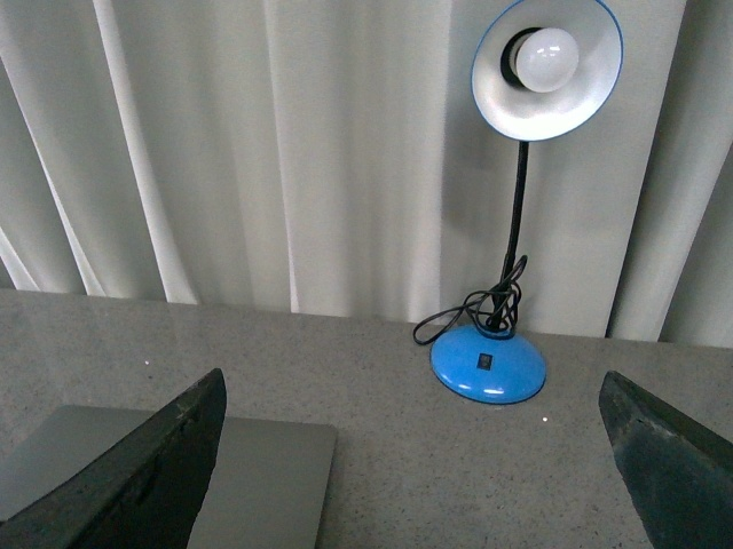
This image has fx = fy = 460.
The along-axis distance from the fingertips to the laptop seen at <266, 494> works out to 0.17 m.
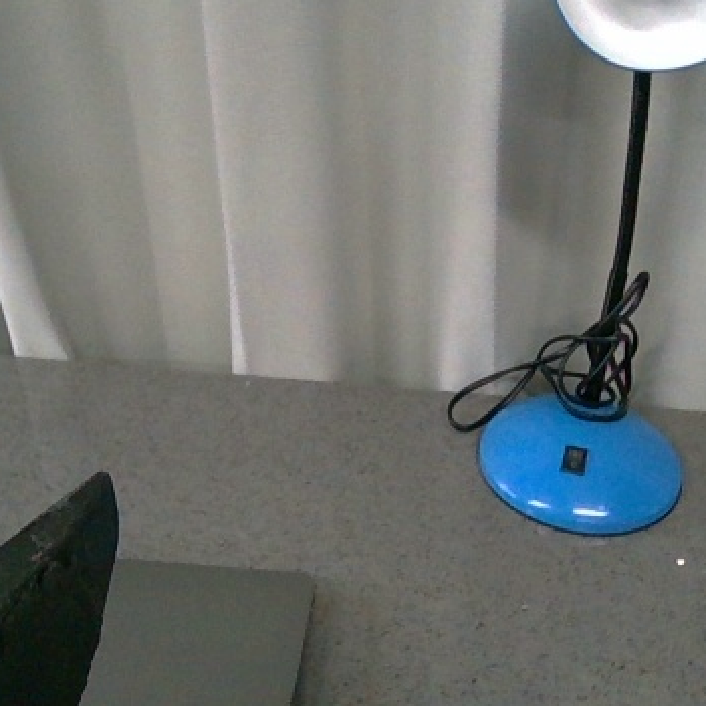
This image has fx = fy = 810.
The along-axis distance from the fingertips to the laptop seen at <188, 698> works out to 0.17 m.
